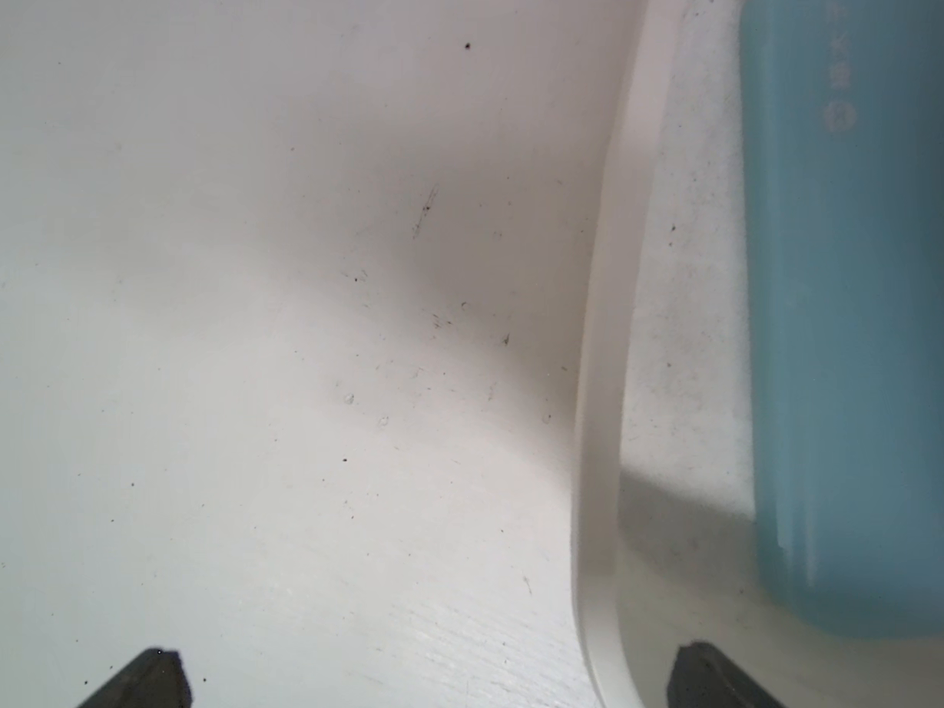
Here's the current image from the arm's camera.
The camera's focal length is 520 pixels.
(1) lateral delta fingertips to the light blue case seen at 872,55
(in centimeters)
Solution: right 14.3
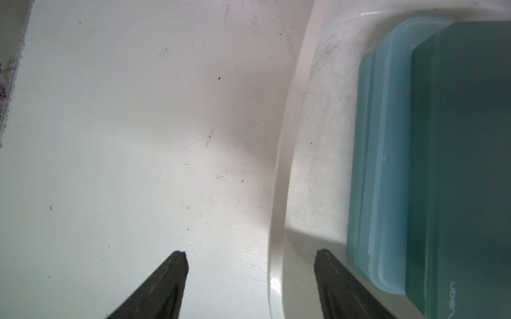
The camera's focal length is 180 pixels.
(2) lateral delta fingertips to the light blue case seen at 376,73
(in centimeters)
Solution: right 10.7
